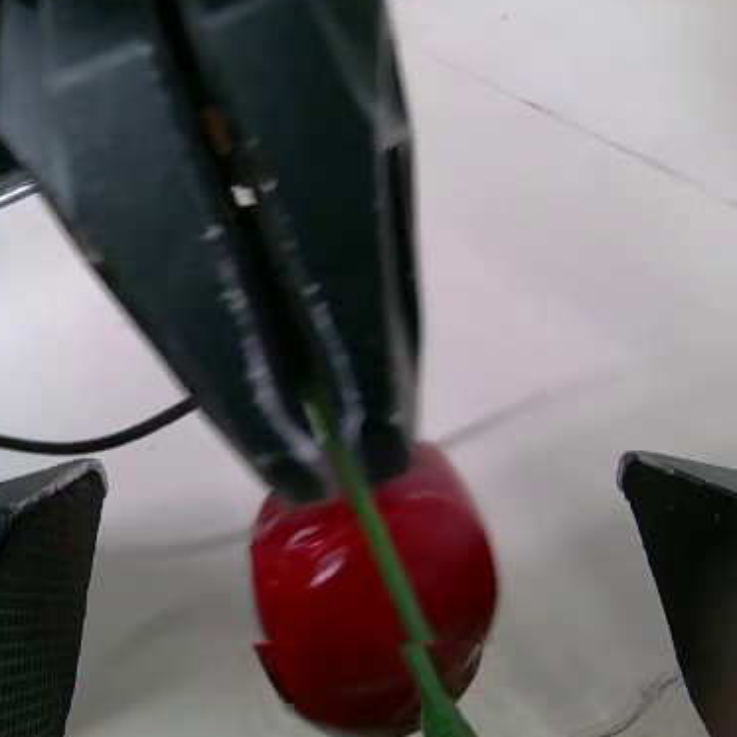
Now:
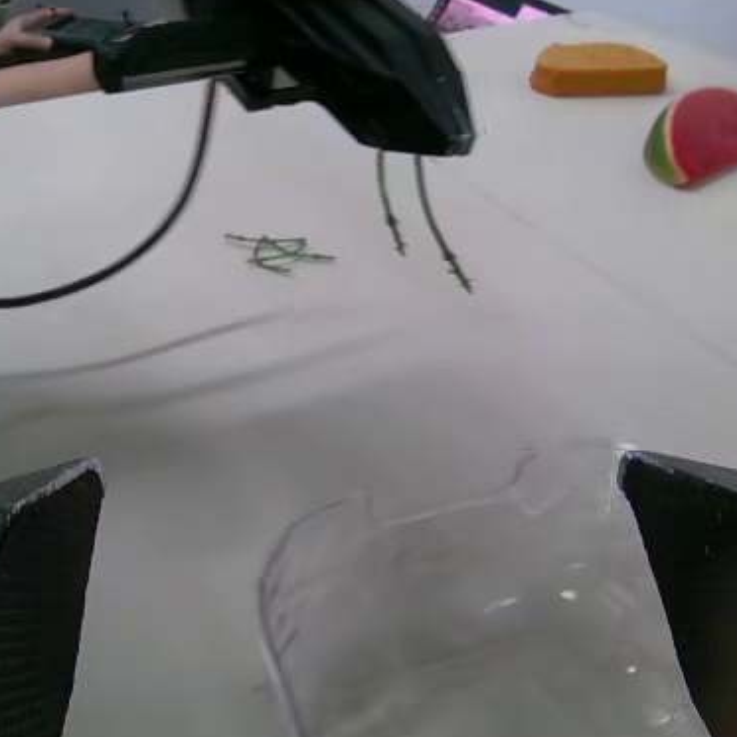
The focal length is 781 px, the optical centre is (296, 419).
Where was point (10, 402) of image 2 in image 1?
hidden
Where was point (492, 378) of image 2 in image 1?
[641, 428]
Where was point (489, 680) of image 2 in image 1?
out of view
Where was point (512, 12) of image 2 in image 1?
out of view
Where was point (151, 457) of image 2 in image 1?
[202, 617]
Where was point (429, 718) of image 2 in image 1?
out of view
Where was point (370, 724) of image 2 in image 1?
out of view
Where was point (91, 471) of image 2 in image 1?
on the gripper
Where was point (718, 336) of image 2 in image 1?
out of view
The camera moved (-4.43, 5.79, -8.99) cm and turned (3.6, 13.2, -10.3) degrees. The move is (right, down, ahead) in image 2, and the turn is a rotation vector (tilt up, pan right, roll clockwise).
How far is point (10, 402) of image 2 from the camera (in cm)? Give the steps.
Match in image 1: hidden, so can't triangulate
Estimated depth ≈ 37.6 cm
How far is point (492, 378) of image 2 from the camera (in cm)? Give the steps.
Match in image 1: (641, 428)
Lens distortion: small
With the camera's turn undone = (641, 428) rotated by (-3.6, -13.2, 10.3) degrees = (434, 517)
Shift in y = 517 - 378 = 139 px
Pixels from centre = 517 - 419 = 98 px
Depth = (focal length · move down - pixels from centre · move ahead) / shift = (781 · 5.79 - 98 · (-8.99)) / 139 = (4521.99 - (-881.02)) / 139 = 5403.01 / 139 = 38.9 cm
